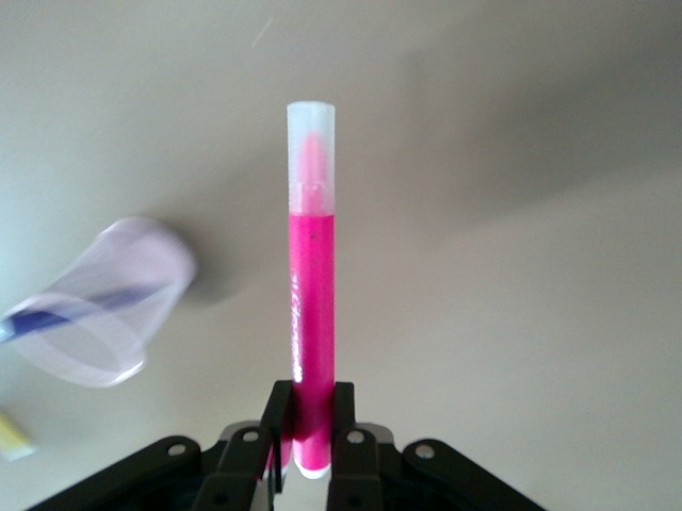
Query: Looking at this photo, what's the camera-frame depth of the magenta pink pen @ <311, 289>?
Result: 13.3 cm
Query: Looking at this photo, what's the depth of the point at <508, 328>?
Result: 34.1 cm
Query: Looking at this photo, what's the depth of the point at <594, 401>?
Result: 37.7 cm
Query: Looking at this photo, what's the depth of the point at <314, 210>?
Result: 12.9 cm
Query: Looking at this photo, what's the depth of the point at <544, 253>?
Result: 29.1 cm
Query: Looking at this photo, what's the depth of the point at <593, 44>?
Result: 21.1 cm
